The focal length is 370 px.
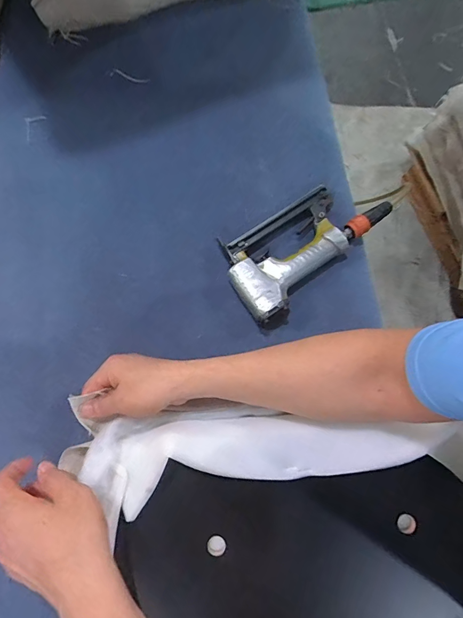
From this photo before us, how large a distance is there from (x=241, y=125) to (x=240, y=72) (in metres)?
0.101

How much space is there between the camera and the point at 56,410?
1.646 ft

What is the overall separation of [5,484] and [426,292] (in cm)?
129.7

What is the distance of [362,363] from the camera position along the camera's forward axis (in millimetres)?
374

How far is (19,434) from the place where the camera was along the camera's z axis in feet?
1.641

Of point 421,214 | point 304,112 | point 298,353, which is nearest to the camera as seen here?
point 298,353

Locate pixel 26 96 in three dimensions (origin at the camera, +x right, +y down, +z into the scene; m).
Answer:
(-0.330, -0.342, 0.592)

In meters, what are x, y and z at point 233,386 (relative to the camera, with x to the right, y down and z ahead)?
(0.003, 0.084, 0.401)

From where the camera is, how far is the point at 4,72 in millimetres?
601

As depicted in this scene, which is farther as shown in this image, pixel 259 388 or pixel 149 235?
pixel 149 235

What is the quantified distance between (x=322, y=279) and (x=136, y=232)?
0.288m

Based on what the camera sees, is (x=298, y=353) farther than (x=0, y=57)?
No

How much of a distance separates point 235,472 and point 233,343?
0.171 m

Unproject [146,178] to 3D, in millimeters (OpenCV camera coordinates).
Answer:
(-134, -205, 578)

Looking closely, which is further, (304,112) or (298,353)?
(304,112)

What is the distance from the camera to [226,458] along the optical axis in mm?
420

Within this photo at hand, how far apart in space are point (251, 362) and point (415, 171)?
1179 mm

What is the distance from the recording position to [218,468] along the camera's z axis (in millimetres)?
409

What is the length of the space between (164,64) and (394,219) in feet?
3.200

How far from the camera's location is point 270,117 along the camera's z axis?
585 millimetres

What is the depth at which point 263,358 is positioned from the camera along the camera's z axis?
1.311 ft

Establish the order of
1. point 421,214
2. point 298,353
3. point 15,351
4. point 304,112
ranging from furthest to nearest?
point 421,214, point 304,112, point 15,351, point 298,353

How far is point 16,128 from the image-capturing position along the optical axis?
58.5 centimetres
